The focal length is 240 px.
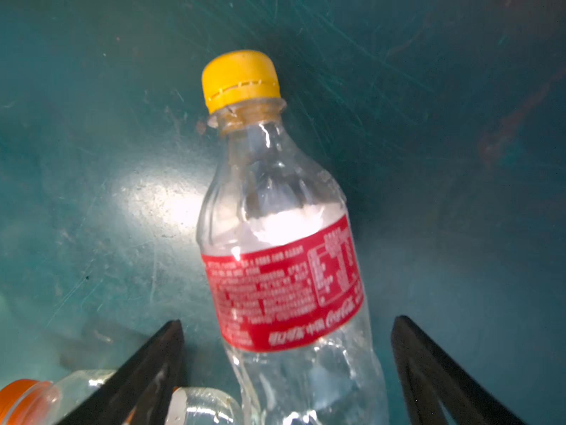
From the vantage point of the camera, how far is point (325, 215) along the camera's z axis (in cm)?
8.3

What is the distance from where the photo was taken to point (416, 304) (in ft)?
0.440

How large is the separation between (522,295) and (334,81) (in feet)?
0.451

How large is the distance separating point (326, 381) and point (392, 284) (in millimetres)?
67

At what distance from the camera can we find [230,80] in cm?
8.5

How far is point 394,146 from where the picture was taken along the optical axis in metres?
0.109

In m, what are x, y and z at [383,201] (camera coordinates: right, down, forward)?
(0.050, -0.006, 0.118)

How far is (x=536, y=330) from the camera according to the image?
0.428ft

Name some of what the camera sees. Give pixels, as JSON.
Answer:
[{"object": "clear red-label bottle", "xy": [284, 257]}]

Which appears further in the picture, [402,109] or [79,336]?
[79,336]

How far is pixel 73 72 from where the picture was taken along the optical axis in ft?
0.380

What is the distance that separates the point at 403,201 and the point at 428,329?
73 millimetres

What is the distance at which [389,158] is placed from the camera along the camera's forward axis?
0.111m

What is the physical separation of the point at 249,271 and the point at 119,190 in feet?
0.346

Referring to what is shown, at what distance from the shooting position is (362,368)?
0.092m

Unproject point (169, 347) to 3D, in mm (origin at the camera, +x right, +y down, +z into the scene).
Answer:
(-41, 46, 90)

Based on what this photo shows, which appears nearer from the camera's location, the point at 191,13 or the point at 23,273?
the point at 191,13
